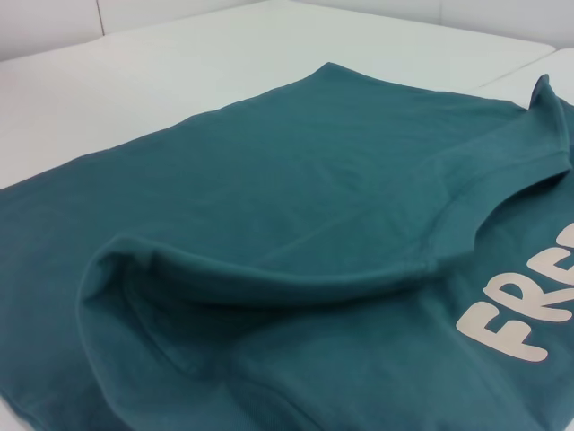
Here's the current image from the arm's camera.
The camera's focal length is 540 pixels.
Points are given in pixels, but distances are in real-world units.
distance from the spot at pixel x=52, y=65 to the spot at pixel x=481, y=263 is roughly 26.2 in
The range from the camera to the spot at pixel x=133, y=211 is 16.6 in.
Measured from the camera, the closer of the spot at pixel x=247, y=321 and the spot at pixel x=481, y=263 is the spot at pixel x=247, y=321.
